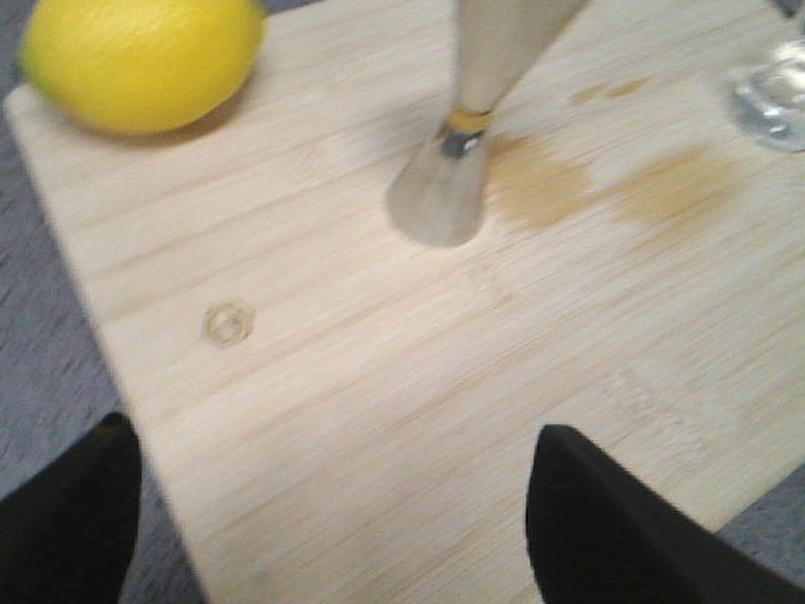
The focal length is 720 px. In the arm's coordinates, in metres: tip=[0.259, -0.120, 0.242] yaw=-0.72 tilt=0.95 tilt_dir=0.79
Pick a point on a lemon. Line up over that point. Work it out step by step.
Lemon: at (143, 32)
Spot straight below the gripper: (292, 594)
Gap right in the image ≈ -0.062 m
Gap up in the image ≈ 0.166 m
Image right, in the arm's axes = (cos(yaw), sin(yaw)) = (cos(-0.72), sin(-0.72)) = (0.752, -0.659)
Image up, in the arm's axes = (-sin(yaw), cos(yaw)) = (0.659, 0.752)
Move = gap right * image right + gap up * image up = -0.062 * (0.752, -0.659) + 0.166 * (0.659, 0.752) = (0.063, 0.166) m
Goal = tip + move = (0.259, -0.120) + (0.063, 0.166) = (0.322, 0.046) m
Length of the move = sqrt(0.063^2 + 0.166^2) = 0.178 m
Lined up to begin with (within 0.02 m)? 0.178 >= 0.02, so no
